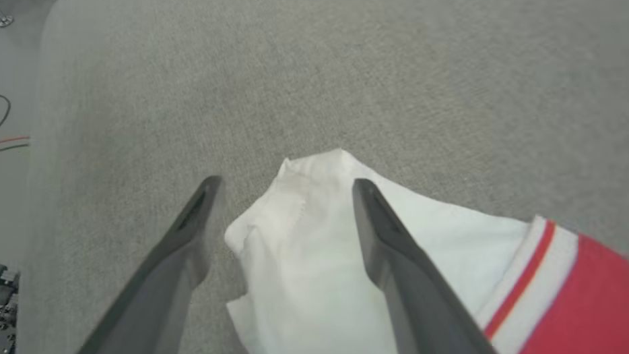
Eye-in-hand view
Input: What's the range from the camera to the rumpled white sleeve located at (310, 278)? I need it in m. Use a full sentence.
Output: Relative to the camera, the rumpled white sleeve located at (310, 278) sits at a depth of 0.13 meters.
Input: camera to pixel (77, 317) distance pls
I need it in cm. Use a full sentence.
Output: The depth of pixel (77, 317) is 14 centimeters.
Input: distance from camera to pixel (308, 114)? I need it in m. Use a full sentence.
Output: The z-distance from the camera to pixel (308, 114) is 0.17 meters.
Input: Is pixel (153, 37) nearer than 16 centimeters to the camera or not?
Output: no
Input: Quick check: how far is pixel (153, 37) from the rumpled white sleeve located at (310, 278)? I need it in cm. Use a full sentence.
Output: Measured in 3D, the distance from pixel (153, 37) to the rumpled white sleeve located at (310, 278) is 20 centimeters.
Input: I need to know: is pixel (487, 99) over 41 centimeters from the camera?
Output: no
